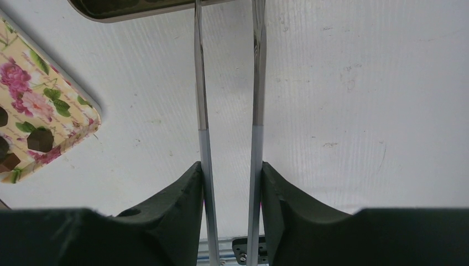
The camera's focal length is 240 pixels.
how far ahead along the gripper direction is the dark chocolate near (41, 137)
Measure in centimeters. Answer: That'd be 9 centimeters.
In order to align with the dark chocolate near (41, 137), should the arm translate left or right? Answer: I'm going with left.
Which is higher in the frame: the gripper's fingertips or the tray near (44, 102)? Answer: In the frame, the tray near (44, 102) appears higher than the gripper's fingertips.
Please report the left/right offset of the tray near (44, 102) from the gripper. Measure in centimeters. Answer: For the tray near (44, 102): 21 centimeters to the left.
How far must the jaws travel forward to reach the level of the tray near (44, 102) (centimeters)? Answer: Still 12 centimeters.
